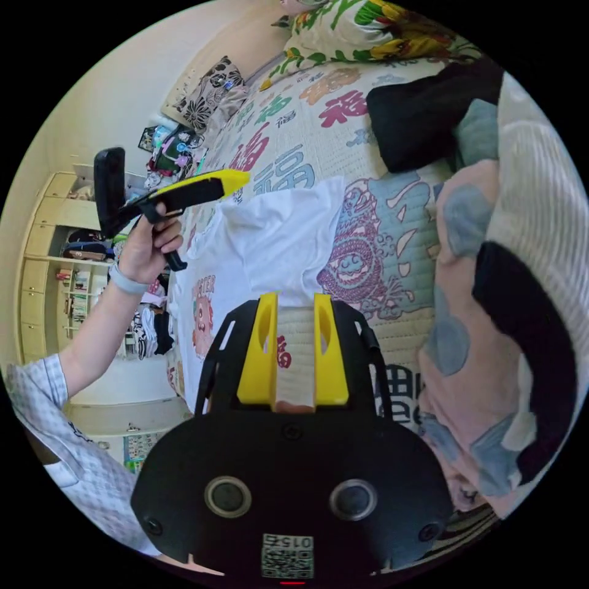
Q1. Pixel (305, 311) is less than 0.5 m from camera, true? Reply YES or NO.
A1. YES.

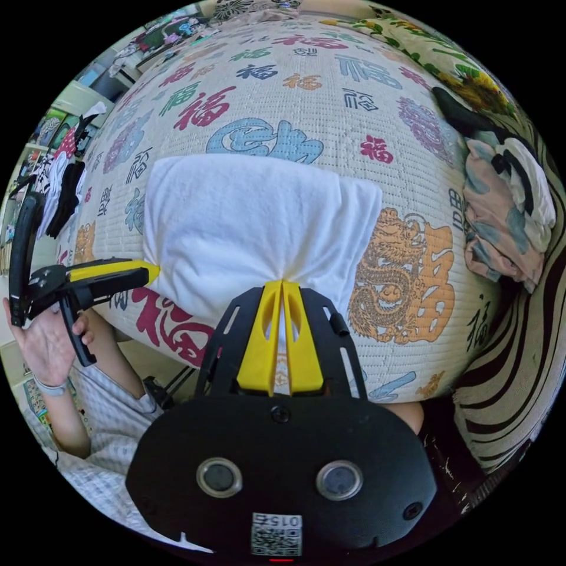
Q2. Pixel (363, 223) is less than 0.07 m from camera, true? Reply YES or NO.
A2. NO.

